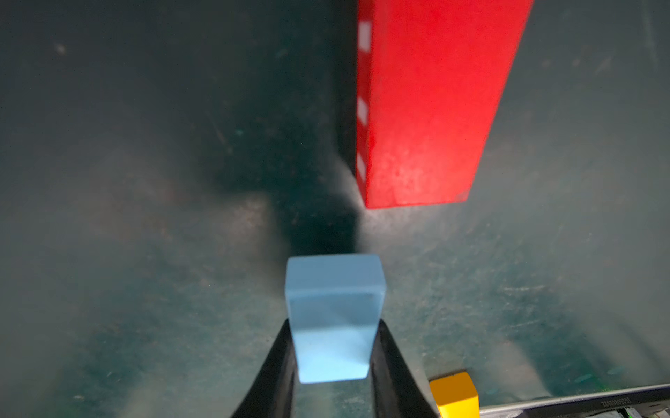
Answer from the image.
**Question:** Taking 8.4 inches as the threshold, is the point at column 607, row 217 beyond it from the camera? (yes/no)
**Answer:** no

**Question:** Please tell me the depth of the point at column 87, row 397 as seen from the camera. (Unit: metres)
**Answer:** Along the camera's viewing axis, the point at column 87, row 397 is 0.134 metres out.

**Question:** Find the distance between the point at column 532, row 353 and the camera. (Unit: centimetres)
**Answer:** In this image, the depth of the point at column 532, row 353 is roughly 15.9 centimetres.

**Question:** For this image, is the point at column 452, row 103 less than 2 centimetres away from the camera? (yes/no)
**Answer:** no

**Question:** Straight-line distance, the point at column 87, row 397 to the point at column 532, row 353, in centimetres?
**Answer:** From the point at column 87, row 397 to the point at column 532, row 353 it is 27.8 centimetres.

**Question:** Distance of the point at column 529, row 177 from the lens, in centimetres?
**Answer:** The point at column 529, row 177 sits 7.5 centimetres from the camera.

